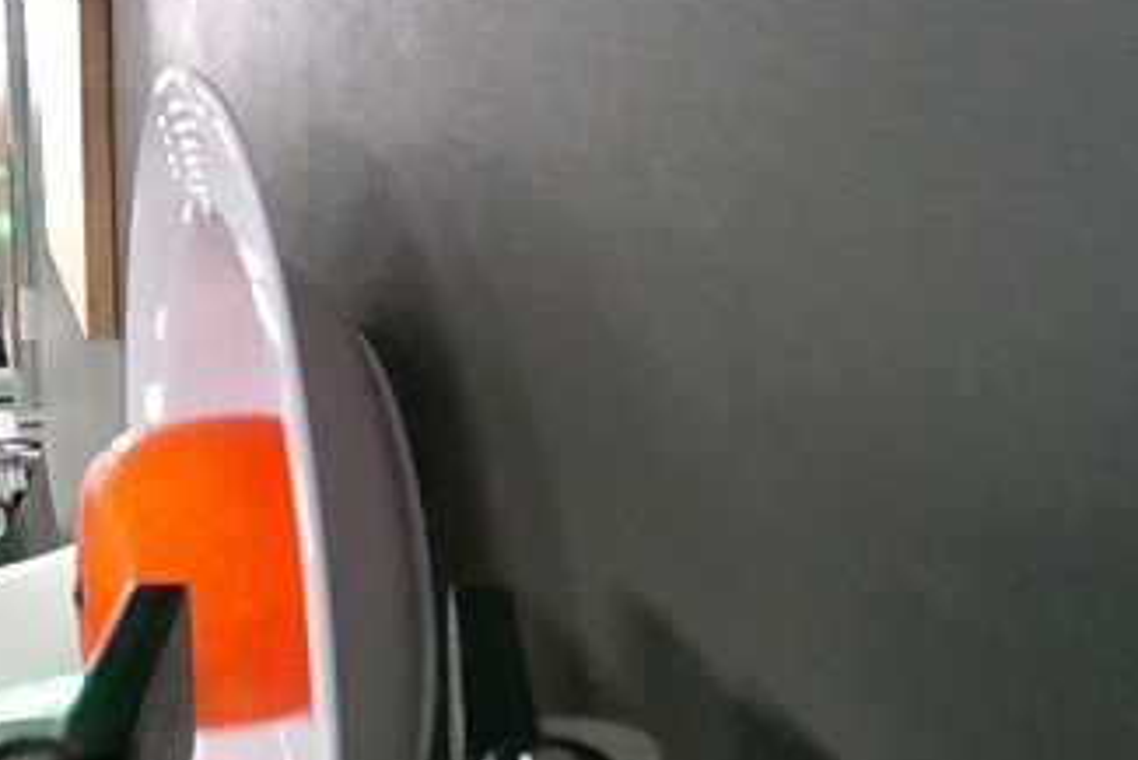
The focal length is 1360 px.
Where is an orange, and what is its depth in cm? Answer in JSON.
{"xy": [190, 499], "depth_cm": 27.2}
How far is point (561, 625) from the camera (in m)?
0.20
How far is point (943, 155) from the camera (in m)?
0.12
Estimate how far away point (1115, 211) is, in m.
0.10
